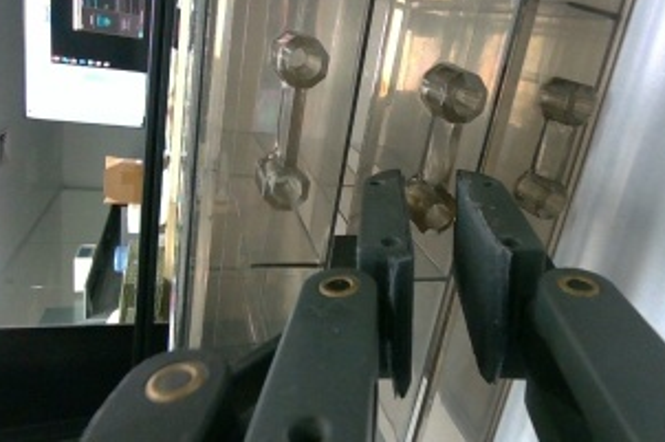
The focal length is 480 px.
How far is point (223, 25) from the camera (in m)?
0.079
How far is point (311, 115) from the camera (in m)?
0.088
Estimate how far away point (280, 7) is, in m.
0.081
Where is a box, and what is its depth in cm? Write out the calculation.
Pixel: (122, 168)
Edge pixels: (123, 159), (123, 203)
Size in the image = 203 - 159 = 44 px
True size ≈ 17.8 cm
Distance from the camera = focal length · true size / size in the image = 480 · 17.8 / 44 = 194.2 cm
